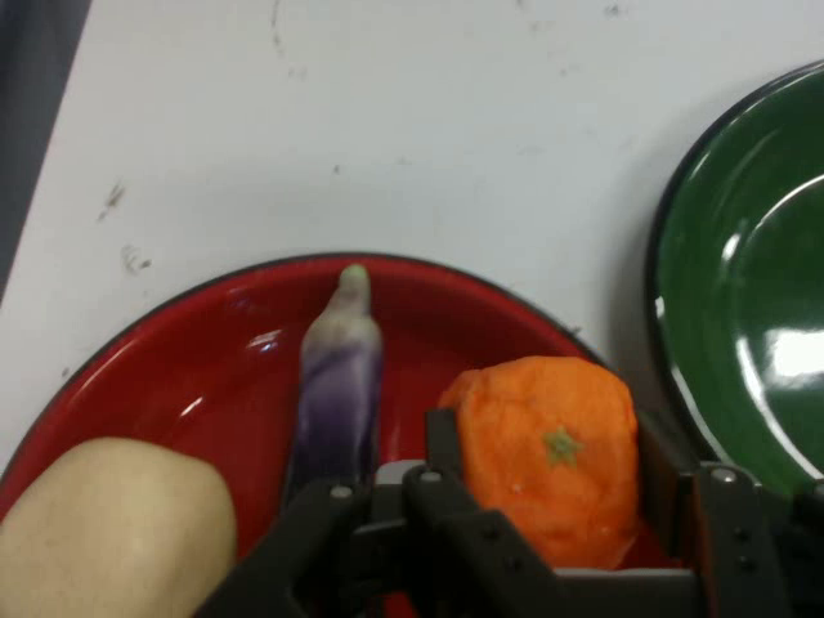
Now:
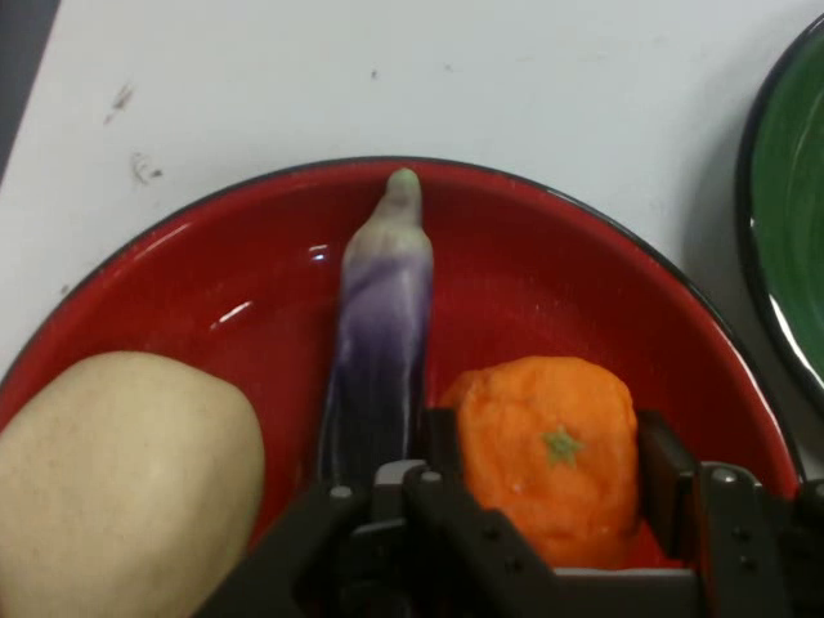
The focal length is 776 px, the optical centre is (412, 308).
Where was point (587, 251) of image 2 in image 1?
[515, 334]
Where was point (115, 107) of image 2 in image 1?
[108, 205]
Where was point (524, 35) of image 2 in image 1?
[469, 131]
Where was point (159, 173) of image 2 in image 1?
[147, 263]
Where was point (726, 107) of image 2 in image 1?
[647, 193]
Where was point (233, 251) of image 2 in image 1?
[209, 339]
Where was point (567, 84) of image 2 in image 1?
[506, 175]
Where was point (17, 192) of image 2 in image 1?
[21, 285]
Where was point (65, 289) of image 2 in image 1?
[65, 372]
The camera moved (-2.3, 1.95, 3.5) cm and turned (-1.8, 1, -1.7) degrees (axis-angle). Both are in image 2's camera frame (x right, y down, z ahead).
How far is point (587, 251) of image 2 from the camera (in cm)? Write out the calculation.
Same point in image 1: (515, 334)
Lens distortion: small
Without the rotation = (515, 334) rotated by (1.8, -1, 1.7) degrees = (501, 312)
Parallax in x = 501 - 587 = -86 px
Pixels from centre = 501 - 412 = 89 px
Depth = (focal length × move right - pixels from centre × move ahead) / parallax = (776 × (-2.3) - 89 × 3.5) / (-86) = (-1784.8 - 311.5) / (-86) = -2096.3 / (-86) = 24.4 cm
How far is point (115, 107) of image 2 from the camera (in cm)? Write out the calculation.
Same point in image 1: (108, 205)
Lens distortion: small
Without the rotation = (108, 205) rotated by (1.8, -1, 1.7) degrees = (94, 170)
Parallax in y = 170 - 107 = 63 px
Pixels from centre = 170 - 308 = -138 px
Depth = (focal length × move down - pixels from centre × move ahead) / parallax = (776 × 1.95 - (-138) × 3.5) / 63 = (1513.2 - (-483)) / 63 = 1996.2 / 63 = 31.7 cm
